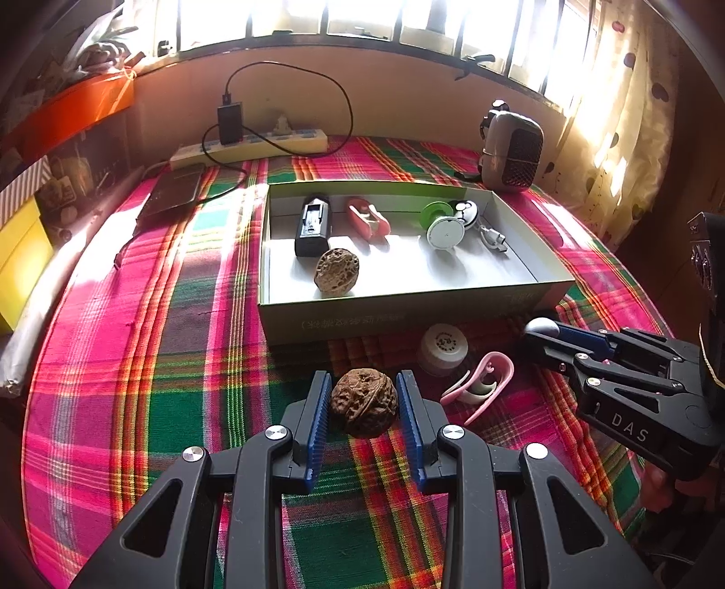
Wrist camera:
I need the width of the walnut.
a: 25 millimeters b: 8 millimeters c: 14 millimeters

a

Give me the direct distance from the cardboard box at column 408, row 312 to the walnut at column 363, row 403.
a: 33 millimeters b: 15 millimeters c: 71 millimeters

c

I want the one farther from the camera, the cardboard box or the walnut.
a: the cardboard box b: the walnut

a

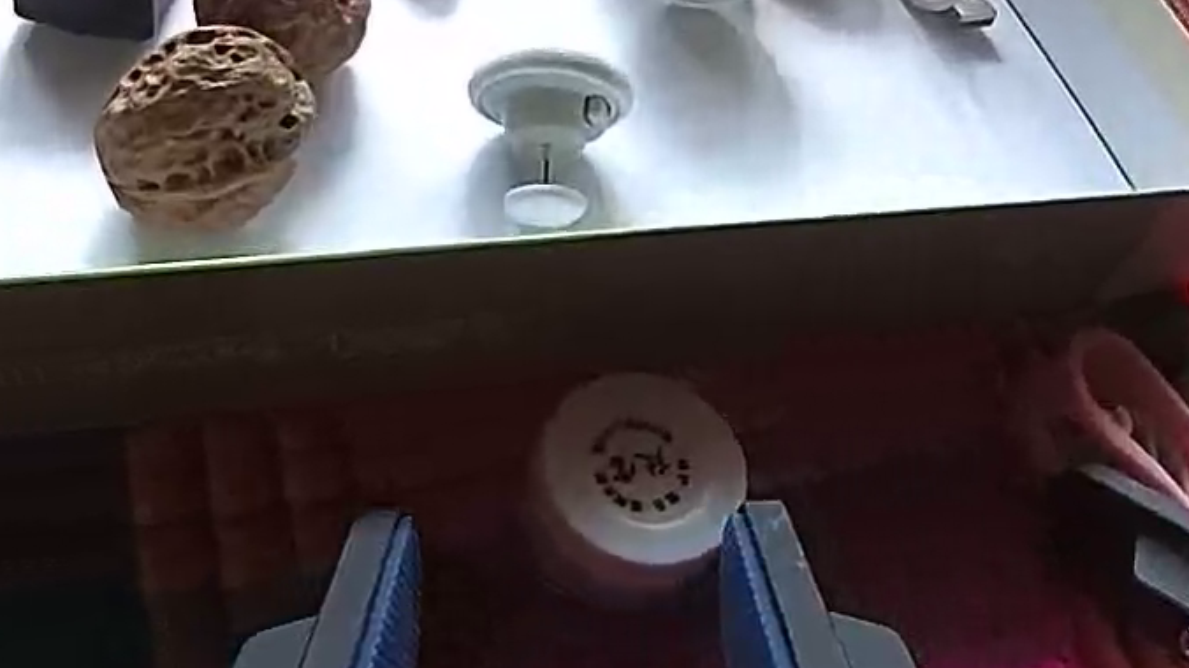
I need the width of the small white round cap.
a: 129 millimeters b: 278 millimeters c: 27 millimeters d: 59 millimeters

c

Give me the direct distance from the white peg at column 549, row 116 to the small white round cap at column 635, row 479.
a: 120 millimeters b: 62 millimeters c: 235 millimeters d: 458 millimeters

b

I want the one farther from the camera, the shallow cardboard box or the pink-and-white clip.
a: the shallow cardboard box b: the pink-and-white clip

b

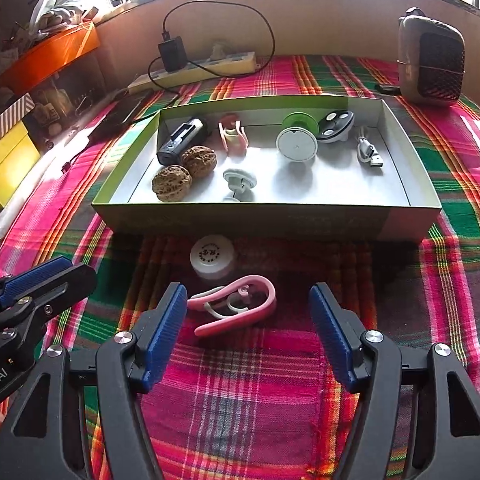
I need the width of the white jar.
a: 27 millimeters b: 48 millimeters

a

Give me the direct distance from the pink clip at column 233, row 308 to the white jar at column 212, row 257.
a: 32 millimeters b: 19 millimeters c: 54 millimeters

a

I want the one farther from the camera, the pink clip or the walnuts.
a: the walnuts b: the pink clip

a

